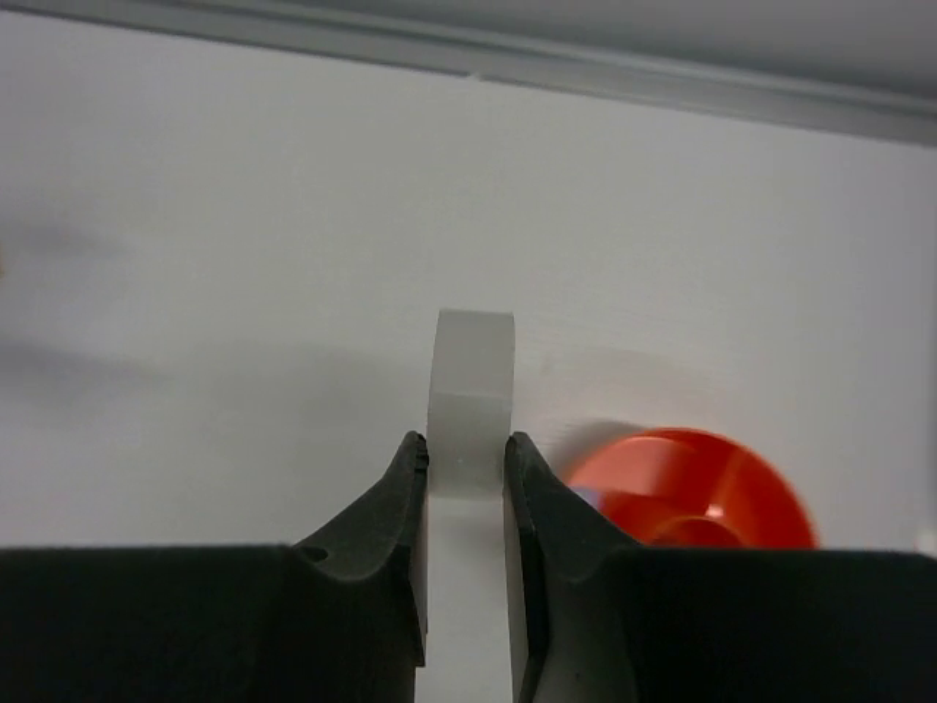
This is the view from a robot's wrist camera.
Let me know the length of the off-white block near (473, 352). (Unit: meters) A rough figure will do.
0.05
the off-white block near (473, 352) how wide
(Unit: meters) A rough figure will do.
0.02
